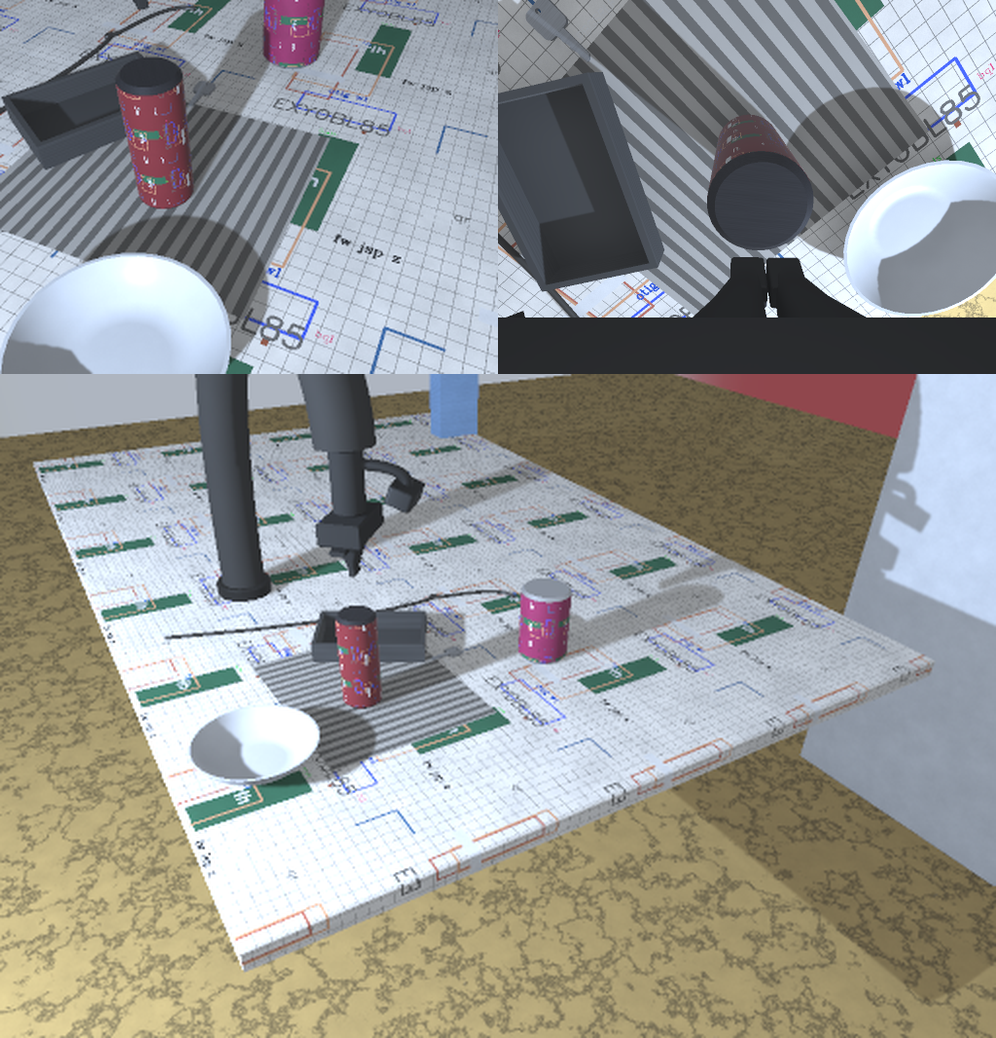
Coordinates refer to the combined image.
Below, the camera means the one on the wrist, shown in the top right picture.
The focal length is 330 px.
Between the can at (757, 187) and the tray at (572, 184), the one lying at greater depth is the tray.
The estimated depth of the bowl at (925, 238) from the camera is 12.6 inches.
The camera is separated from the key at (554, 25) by 9.6 inches.
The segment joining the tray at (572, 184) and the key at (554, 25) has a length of 4.9 inches.
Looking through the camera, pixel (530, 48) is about 9.9 inches away.
